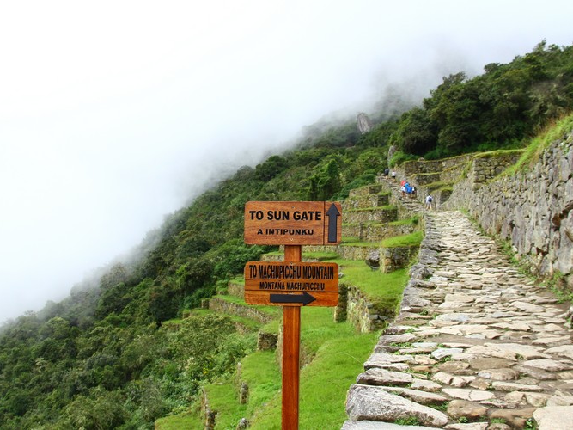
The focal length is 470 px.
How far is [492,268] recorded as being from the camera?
7532mm

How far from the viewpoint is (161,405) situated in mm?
15019

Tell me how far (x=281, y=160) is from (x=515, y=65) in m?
31.9

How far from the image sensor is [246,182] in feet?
183

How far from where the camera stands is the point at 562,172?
19.3 feet

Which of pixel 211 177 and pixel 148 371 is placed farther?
pixel 211 177

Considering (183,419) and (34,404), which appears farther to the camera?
(34,404)

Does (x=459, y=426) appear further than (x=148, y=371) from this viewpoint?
No

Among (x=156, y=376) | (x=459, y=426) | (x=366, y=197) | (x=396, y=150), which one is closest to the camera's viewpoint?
(x=459, y=426)

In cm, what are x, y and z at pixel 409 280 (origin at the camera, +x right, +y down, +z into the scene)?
(181, 97, 693)

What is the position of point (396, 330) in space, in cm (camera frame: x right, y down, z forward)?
(104, 110, 446)

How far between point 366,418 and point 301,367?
19.5 feet

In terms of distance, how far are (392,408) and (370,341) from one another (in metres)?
4.50

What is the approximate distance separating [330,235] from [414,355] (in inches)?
47.8

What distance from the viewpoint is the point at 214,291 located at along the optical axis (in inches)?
1147

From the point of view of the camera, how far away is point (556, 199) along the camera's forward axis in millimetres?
6051

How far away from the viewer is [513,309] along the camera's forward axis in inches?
199

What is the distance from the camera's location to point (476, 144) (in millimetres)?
25670

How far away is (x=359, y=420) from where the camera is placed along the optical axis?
269 cm

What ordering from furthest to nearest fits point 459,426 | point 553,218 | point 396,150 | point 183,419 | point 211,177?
point 211,177
point 396,150
point 183,419
point 553,218
point 459,426

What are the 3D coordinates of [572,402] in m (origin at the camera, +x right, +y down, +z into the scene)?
(1.58, 1.04, 2.62)

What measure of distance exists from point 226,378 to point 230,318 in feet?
26.4

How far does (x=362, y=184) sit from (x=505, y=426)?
30.5 metres
